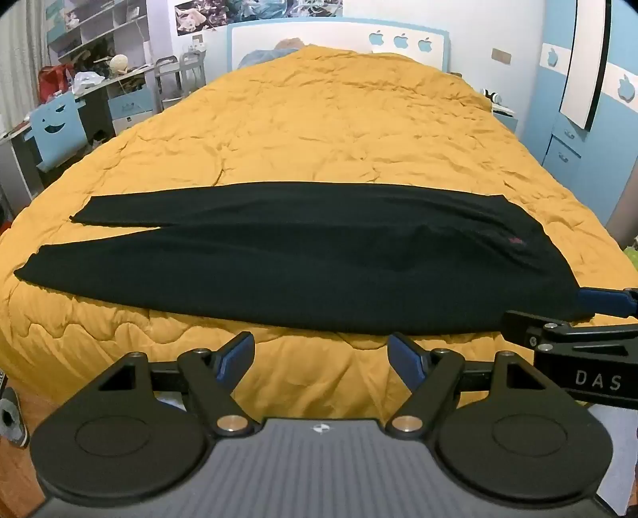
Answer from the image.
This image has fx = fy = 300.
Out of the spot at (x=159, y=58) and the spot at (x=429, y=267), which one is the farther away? the spot at (x=159, y=58)
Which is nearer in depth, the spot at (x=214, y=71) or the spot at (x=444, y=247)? the spot at (x=444, y=247)
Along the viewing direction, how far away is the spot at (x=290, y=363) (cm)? about 28.4 centimetres
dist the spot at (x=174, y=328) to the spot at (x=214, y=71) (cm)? about 224.5 centimetres
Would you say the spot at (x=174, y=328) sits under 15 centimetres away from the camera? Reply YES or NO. NO
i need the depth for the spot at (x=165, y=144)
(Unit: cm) about 72.4 centimetres
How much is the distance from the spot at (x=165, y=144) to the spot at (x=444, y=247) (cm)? about 76.7 centimetres
